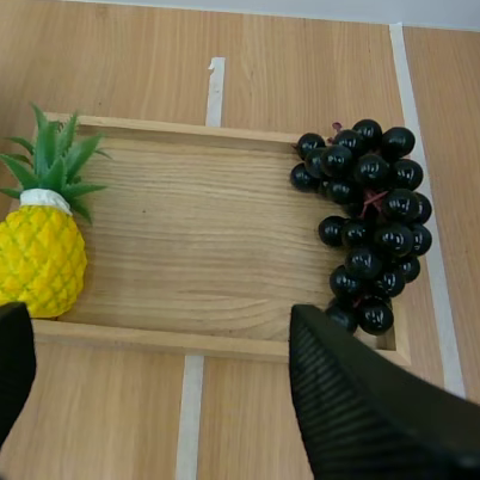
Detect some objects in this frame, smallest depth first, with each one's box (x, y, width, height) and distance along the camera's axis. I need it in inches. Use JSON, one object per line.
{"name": "black grape bunch", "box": [290, 119, 142, 217], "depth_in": 11.0}
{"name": "wooden tray", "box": [33, 117, 377, 248], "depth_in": 12.7}

